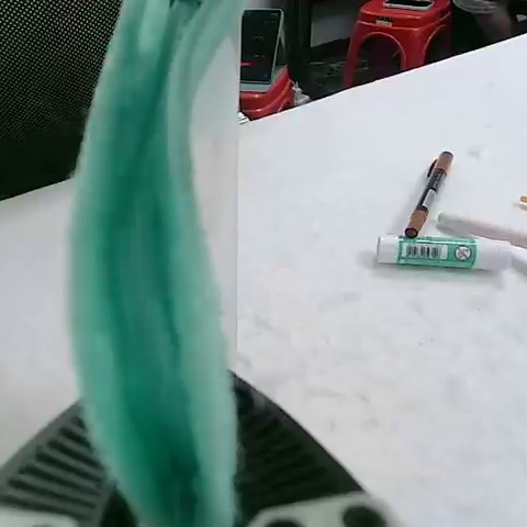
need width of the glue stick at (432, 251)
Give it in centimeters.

1.8 cm or so.

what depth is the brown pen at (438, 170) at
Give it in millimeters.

The camera is 377 mm from the brown pen at (438, 170).

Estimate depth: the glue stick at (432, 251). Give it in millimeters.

321 mm from the camera.

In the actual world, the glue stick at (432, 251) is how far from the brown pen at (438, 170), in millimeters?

Roughly 89 mm.

